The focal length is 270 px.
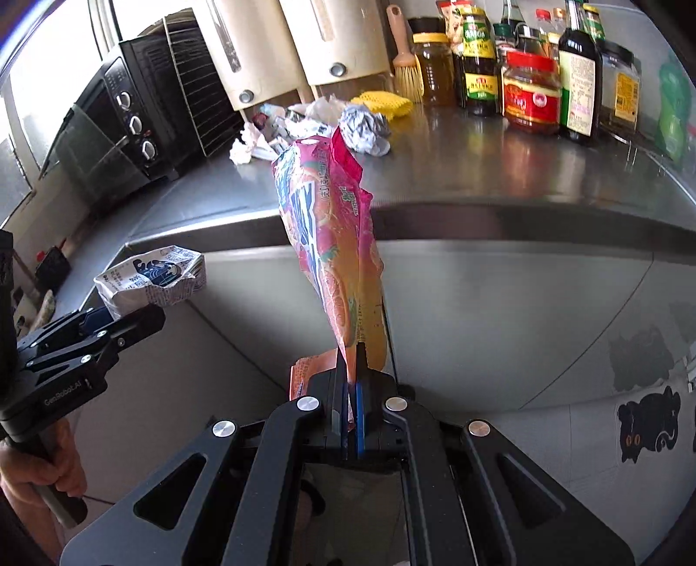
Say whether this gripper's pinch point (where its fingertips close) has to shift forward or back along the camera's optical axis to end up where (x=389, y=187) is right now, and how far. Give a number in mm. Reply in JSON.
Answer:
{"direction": "forward", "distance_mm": 74}

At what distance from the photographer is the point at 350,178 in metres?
0.124

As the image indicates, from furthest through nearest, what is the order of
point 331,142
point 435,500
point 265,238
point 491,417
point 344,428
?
point 491,417 > point 265,238 > point 331,142 > point 344,428 > point 435,500

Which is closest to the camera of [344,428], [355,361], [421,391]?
[344,428]

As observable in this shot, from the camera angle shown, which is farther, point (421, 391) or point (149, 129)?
point (421, 391)

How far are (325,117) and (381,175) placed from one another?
157 mm

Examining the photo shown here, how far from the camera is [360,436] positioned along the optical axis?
69 mm

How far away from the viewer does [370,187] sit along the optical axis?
0.690ft

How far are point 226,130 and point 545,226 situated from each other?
651 millimetres

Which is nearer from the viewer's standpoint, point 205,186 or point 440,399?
point 205,186

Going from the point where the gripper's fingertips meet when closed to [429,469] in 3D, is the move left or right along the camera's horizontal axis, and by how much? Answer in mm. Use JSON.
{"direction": "right", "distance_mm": 18}

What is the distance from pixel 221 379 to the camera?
54.3cm

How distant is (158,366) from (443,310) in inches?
18.66

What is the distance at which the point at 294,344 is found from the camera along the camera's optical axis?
494mm

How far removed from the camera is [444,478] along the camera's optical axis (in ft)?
0.152

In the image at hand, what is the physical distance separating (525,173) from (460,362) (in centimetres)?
34.5

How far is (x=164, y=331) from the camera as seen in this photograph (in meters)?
0.397

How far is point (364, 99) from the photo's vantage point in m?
0.358

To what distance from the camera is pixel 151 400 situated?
1.132 feet

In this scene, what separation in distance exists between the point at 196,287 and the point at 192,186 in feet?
0.900

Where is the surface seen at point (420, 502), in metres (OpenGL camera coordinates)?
(0.015, -0.045, -0.041)

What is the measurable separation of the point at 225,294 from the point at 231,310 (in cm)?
5.0

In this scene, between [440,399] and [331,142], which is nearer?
[331,142]

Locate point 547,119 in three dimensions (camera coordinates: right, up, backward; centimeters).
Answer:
(25.0, 20.7, -21.3)

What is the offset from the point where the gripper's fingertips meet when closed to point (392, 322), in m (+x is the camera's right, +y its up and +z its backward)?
(0.062, -0.014, -0.236)

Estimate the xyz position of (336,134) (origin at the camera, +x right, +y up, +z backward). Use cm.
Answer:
(-0.6, 8.1, -12.6)

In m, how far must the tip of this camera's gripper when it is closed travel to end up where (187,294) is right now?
0.129
